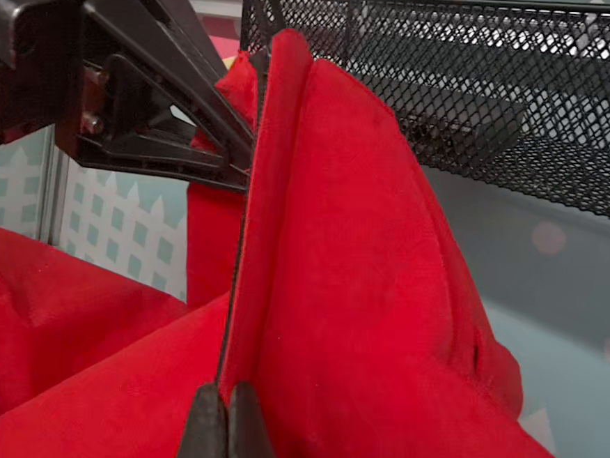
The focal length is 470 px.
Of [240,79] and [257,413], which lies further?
[240,79]

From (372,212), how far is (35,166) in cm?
80.1

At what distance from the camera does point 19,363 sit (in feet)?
0.853

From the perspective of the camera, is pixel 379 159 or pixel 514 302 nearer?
pixel 379 159

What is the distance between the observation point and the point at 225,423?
8.9 centimetres

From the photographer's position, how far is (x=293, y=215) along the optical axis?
126 mm

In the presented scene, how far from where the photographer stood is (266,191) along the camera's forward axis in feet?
0.378

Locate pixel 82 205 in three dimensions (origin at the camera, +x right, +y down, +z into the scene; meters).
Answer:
(-0.389, -0.036, 0.769)

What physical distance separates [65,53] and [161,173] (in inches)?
2.14

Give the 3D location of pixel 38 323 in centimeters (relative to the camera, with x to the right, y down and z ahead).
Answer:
(-15.9, 5.2, 26.7)

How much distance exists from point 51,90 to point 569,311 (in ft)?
1.325

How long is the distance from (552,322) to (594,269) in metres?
0.050

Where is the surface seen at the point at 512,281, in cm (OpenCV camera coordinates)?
(16.7, 3.6, 43.2)

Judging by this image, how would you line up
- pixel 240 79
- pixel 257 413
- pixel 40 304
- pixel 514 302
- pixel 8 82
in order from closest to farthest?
pixel 257 413 < pixel 8 82 < pixel 240 79 < pixel 40 304 < pixel 514 302

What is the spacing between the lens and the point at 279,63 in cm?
12.2

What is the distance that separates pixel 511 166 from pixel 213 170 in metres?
0.159

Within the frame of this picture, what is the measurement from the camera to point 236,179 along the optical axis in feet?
0.556

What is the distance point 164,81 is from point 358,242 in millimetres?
83

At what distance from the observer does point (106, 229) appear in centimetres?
73.6

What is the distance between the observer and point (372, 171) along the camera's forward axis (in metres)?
0.138

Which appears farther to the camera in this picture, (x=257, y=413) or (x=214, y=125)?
(x=214, y=125)

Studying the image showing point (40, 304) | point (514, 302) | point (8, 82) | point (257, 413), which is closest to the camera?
point (257, 413)

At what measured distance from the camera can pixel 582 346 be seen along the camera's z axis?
41.3 centimetres
